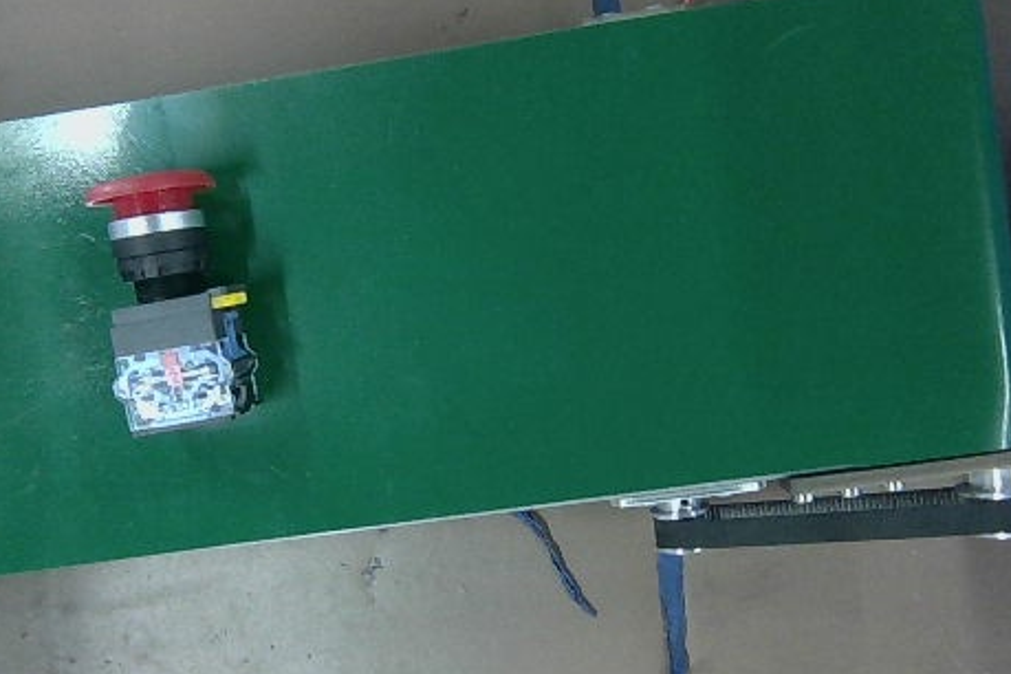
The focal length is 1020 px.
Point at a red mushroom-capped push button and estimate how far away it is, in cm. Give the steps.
Position in the image: (157, 192)
Edge pixels: (86, 203), (215, 184)
Size in pixels = sqrt((215 - 86)^2 + (203 - 184)^2) = 130 px
True size ≈ 4.1 cm
Distance = focal length * true size / size in pixels = 1020 * 4.1 / 130 = 32.2 cm
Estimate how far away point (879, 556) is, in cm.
39.7
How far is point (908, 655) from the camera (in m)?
0.40
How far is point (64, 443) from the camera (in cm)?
34.5
